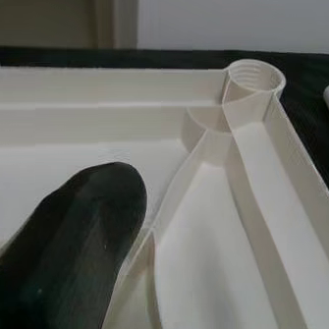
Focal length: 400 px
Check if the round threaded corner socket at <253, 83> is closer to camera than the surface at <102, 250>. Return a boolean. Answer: false
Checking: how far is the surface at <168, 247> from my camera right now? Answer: 21.0 cm
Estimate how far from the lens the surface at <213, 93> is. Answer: 27.3 cm
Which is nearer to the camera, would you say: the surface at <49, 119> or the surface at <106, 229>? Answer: the surface at <106, 229>
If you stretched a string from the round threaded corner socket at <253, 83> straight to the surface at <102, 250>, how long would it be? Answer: 22.1 cm
